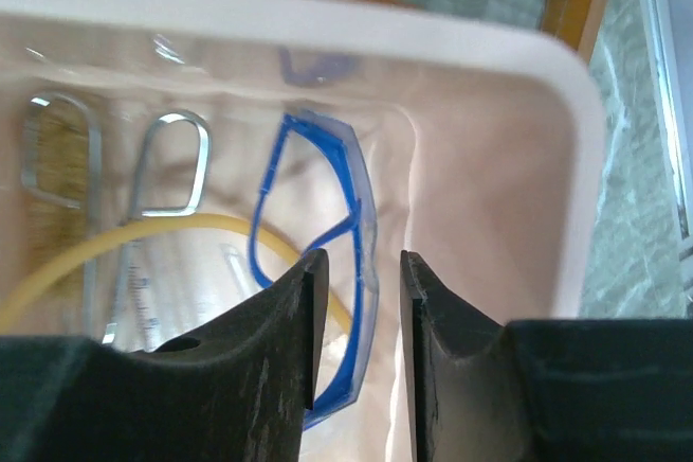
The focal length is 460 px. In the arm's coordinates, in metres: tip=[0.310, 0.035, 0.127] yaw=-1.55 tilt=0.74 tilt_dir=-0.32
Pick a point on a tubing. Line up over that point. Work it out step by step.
Tubing: pixel (85, 251)
Spot straight below the gripper: (314, 204)
Gap right in the picture ≈ -0.101 m
Gap up in the picture ≈ -0.008 m
Picture right, in the arm's axes = (cos(yaw), sin(yaw)) = (cos(-1.55), sin(-1.55)) = (0.021, -1.000)
Picture up, in the arm's axes = (-sin(yaw), cos(yaw)) = (1.000, 0.021)
Move = gap right × picture right + gap up × picture up = -0.101 × (0.021, -1.000) + (-0.008) × (1.000, 0.021) = (-0.010, 0.101) m
Goal = tip + move = (0.310, 0.035) + (-0.010, 0.101) = (0.300, 0.136) m
Length of the move = √((-0.010)² + 0.101²) = 0.101 m
Lined up before the move (within 0.02 m)? 0.101 ≥ 0.02, so no
